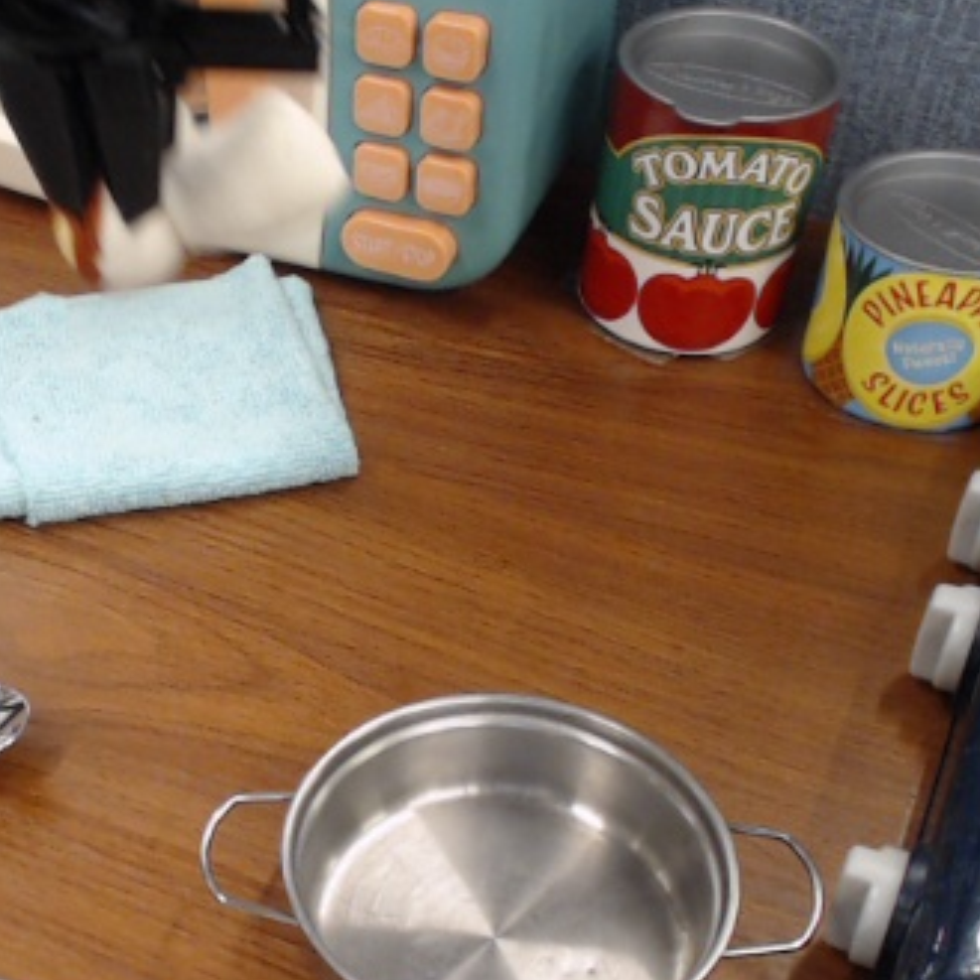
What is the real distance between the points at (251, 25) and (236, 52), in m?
0.006
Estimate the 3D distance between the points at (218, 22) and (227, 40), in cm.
0.5
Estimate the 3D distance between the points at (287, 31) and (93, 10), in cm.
4.2
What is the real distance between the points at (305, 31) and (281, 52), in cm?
0.7
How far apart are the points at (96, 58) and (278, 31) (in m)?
0.04
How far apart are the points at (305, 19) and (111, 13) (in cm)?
4.2
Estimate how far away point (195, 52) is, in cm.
37.8
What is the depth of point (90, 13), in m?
0.38
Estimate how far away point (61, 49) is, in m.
0.38
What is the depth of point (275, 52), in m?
0.37
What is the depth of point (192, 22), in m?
0.38
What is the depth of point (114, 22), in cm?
37.8
